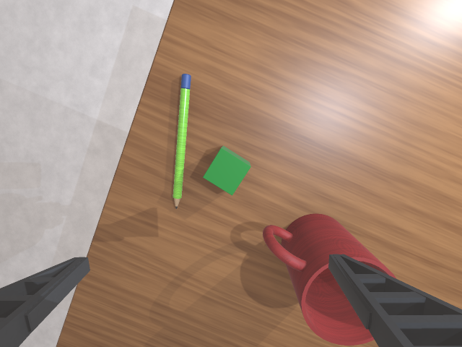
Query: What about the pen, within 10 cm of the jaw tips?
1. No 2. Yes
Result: 1
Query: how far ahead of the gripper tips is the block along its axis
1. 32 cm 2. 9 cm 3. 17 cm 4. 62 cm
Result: 3
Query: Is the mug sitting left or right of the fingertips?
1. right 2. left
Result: 1
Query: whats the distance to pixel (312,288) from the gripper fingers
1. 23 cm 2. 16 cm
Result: 1
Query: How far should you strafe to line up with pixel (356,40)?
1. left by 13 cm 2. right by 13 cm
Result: 2
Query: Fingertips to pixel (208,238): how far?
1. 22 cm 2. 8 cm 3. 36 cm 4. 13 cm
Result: 1
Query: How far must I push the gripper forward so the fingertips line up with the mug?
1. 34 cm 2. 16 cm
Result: 2
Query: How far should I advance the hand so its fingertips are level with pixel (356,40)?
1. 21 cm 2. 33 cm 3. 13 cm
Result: 1
